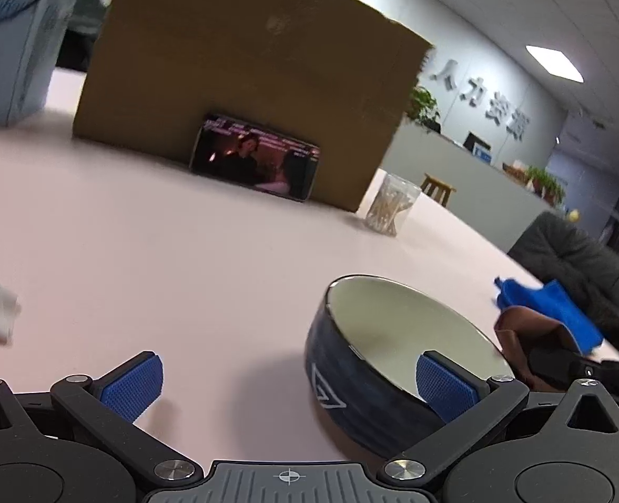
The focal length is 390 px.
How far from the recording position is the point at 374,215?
55.2 centimetres

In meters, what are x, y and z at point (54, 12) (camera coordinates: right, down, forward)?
(-0.304, -0.294, 0.335)

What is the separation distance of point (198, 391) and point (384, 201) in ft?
1.407

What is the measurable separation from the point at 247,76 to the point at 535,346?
0.417 meters

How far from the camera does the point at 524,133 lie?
521.2cm

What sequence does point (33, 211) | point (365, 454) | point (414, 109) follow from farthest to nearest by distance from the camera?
point (414, 109)
point (33, 211)
point (365, 454)

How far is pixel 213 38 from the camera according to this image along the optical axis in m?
0.404

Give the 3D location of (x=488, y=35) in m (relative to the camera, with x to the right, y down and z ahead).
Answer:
(2.365, -2.816, 4.177)

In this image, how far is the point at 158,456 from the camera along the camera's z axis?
0.063 meters

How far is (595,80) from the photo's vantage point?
3415mm

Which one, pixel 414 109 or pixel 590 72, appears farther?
pixel 590 72

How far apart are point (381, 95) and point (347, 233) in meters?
0.203

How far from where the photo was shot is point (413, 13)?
394.6cm

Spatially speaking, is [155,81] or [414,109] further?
[414,109]

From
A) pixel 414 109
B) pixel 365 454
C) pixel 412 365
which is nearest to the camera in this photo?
pixel 365 454

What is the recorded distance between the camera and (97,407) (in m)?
0.075

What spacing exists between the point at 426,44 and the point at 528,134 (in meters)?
5.960

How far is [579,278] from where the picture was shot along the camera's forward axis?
145.2 centimetres

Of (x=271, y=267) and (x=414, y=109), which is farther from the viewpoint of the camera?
(x=414, y=109)

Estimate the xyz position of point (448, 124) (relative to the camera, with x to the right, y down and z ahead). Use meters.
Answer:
(1.848, -1.675, 4.795)

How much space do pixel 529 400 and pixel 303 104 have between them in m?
0.462

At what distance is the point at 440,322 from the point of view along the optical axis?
0.694 feet

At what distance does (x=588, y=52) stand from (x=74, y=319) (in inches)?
181.10
